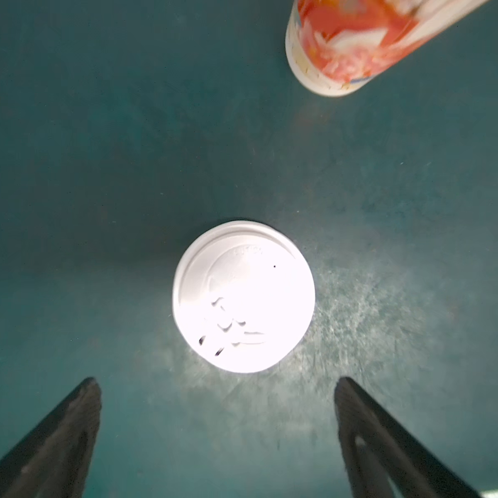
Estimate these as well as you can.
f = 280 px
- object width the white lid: 9 centimeters
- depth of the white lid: 17 centimeters
